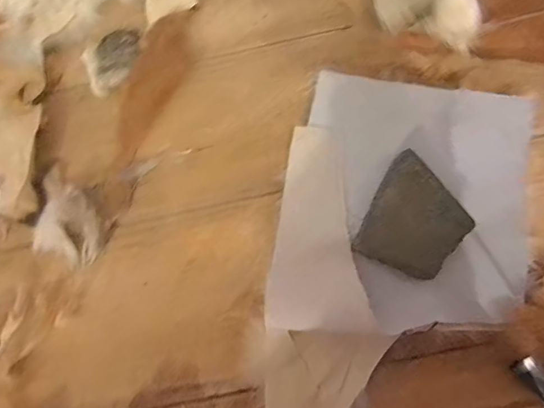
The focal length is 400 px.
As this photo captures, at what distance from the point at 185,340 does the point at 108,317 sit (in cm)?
9.7

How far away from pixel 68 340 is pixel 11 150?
0.252 meters

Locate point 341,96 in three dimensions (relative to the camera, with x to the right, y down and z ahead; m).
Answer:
(0.090, -0.140, 0.513)

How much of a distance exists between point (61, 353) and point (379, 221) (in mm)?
395

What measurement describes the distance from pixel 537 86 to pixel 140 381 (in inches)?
23.48

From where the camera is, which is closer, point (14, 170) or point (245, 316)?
point (245, 316)

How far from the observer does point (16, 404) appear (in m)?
0.463

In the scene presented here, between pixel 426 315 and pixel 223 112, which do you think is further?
pixel 223 112

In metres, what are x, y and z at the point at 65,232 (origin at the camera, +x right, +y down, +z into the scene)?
(-0.257, 0.034, 0.499)

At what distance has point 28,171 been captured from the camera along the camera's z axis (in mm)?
513

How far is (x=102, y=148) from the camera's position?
1.729ft

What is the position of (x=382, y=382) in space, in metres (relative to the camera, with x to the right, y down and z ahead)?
(0.119, 0.193, 0.455)

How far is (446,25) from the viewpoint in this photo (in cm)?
45.4

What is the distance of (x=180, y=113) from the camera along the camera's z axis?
52.8cm

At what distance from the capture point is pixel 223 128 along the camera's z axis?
529 mm

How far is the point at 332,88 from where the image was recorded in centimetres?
51.5

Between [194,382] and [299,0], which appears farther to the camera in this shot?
[299,0]

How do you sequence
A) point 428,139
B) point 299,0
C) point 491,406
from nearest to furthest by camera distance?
point 491,406 < point 428,139 < point 299,0

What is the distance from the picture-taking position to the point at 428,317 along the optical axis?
44.6 centimetres

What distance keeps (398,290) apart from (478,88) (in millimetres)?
275

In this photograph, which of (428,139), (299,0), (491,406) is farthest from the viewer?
(299,0)

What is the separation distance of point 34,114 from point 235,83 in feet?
0.902

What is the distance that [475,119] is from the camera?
0.490m
